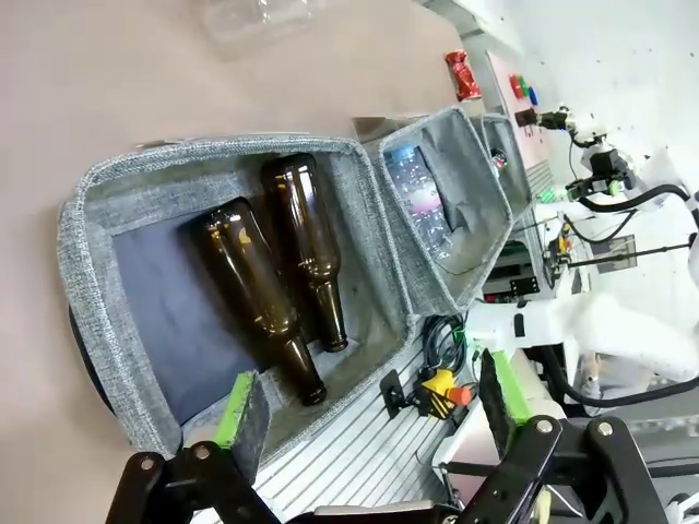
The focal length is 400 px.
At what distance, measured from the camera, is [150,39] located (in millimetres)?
290

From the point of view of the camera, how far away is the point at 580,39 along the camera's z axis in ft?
8.39

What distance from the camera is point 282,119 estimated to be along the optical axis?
1.355ft

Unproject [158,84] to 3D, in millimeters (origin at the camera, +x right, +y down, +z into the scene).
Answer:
(-170, -164, 299)

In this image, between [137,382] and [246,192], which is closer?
[137,382]

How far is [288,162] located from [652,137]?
3.57 m

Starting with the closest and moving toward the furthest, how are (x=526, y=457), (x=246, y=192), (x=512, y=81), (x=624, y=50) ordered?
(x=526, y=457), (x=246, y=192), (x=512, y=81), (x=624, y=50)

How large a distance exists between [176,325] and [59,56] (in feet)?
0.81

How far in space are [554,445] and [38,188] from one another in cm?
32.0

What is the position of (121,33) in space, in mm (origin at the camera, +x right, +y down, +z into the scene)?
(-203, -209, 267)

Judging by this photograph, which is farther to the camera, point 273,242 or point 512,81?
point 512,81

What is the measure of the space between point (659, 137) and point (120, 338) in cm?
377.3

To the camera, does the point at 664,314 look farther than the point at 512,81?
Yes

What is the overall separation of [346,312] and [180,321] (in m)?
0.19

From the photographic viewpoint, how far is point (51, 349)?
0.21 meters

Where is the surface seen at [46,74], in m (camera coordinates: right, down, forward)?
(-0.237, -0.151, 0.217)

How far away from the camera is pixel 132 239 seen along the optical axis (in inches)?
10.61

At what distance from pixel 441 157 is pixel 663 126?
10.587ft

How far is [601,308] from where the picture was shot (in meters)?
0.74

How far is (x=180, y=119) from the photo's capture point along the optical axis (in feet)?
1.04

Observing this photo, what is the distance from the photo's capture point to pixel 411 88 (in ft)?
2.18

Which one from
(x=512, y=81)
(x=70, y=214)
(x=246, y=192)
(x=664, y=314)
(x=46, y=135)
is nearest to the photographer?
(x=70, y=214)

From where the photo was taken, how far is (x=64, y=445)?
0.680 ft
